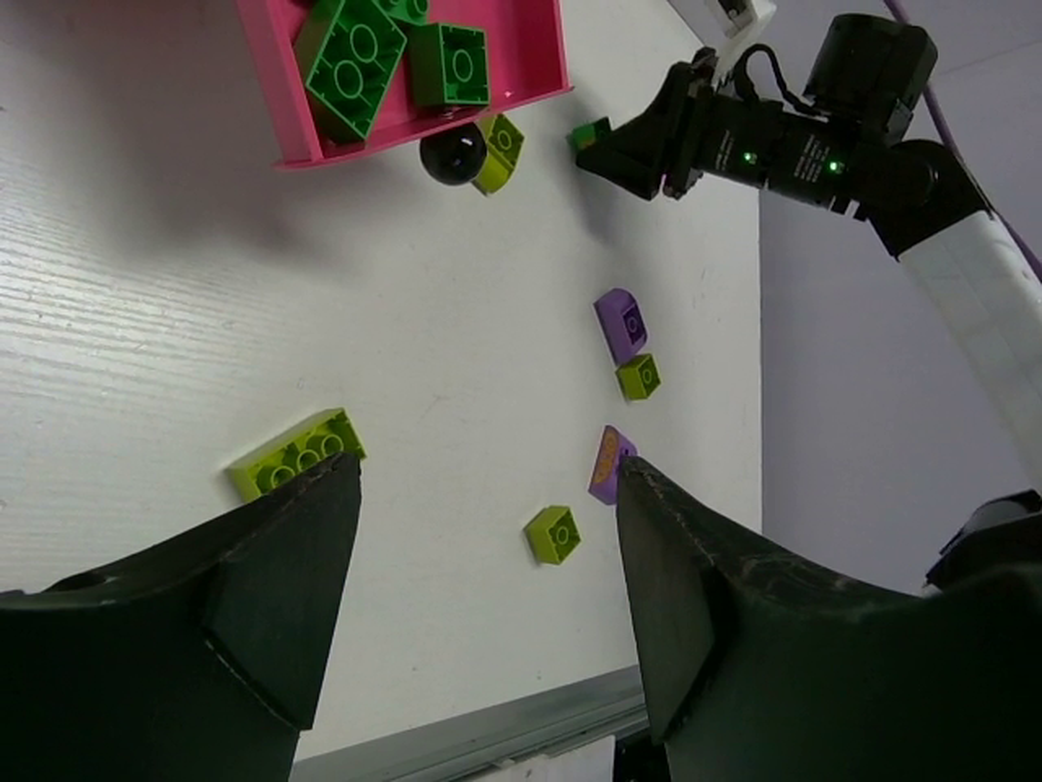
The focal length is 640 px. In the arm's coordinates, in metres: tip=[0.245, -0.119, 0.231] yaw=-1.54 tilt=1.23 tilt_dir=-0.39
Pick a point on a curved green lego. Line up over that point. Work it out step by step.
Curved green lego: pixel (323, 435)
Going straight down, the gripper lands at: (138, 480)
Gap right in the image ≈ 0.081 m
Gap up in the image ≈ 0.026 m
Image right, in the arm's axes = (cos(yaw), sin(yaw)) = (cos(-1.54), sin(-1.54)) = (0.031, -1.000)
Image up, in the arm's axes = (-sin(yaw), cos(yaw)) = (1.000, 0.031)
Move = gap right * image right + gap up * image up = 0.081 * (0.031, -1.000) + 0.026 * (1.000, 0.031) = (0.029, -0.080) m
Goal = tip + move = (0.245, -0.119) + (0.029, -0.080) = (0.274, -0.199) m
Length of the move = sqrt(0.029^2 + (-0.080)^2) = 0.085 m
Lined up to begin with (within 0.02 m)? 0.085 >= 0.02, so no
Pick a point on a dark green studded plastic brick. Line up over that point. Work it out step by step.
Dark green studded plastic brick: pixel (446, 52)
Going straight down, the gripper lands at: (138, 480)
Gap right in the image ≈ 0.063 m
Gap up in the image ≈ 0.186 m
Image right, in the arm's axes = (cos(yaw), sin(yaw)) = (cos(-1.54), sin(-1.54)) = (0.031, -1.000)
Image up, in the arm's axes = (-sin(yaw), cos(yaw)) = (1.000, 0.031)
Move = gap right * image right + gap up * image up = 0.063 * (0.031, -1.000) + 0.186 * (1.000, 0.031) = (0.188, -0.057) m
Goal = tip + move = (0.245, -0.119) + (0.188, -0.057) = (0.433, -0.176) m
Length of the move = sqrt(0.188^2 + (-0.057)^2) = 0.196 m
Lined up to begin with (within 0.02 m)? 0.196 >= 0.02, so no
